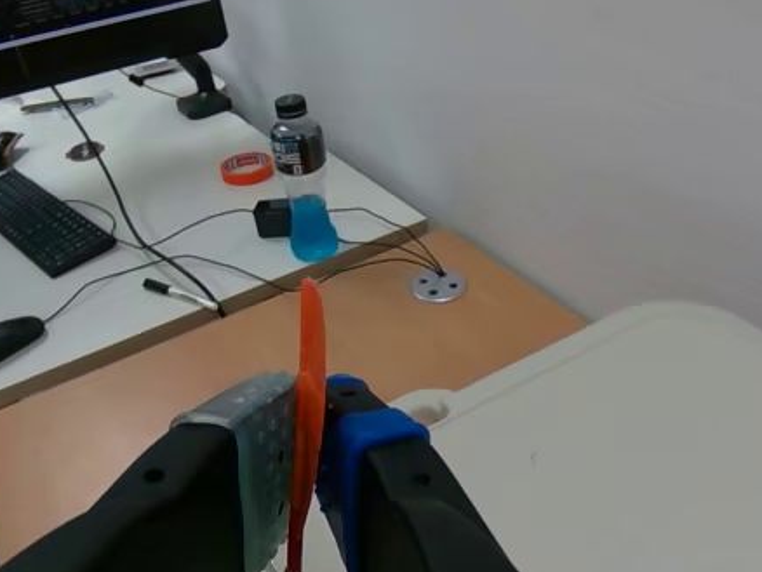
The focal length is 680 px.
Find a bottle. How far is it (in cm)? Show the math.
Pixel: (303, 181)
Endpoints: (288, 94), (320, 260)
Apparent size = √((320 − 288)² + (260 − 94)²) = 169 px
True size ≈ 23.0 cm
Depth = focal length × true size ÷ apparent size = 680 × 23.0 ÷ 169 = 92.5 cm
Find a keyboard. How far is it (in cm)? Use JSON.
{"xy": [42, 221], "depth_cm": 111.9}
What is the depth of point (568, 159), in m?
0.761
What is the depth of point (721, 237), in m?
0.639
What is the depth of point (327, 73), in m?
1.136
